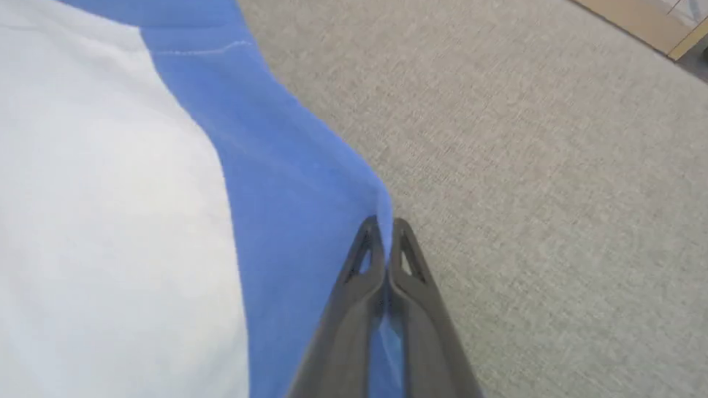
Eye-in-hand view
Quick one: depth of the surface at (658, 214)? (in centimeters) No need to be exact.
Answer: 15 centimeters
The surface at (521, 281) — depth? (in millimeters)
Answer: 140 millimeters
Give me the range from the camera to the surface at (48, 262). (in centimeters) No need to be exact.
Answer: 14 centimeters
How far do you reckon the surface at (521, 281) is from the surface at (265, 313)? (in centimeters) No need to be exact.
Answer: 10 centimeters
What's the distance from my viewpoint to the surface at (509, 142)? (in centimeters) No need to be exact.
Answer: 16 centimeters
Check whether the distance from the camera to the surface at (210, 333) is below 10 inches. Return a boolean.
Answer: True
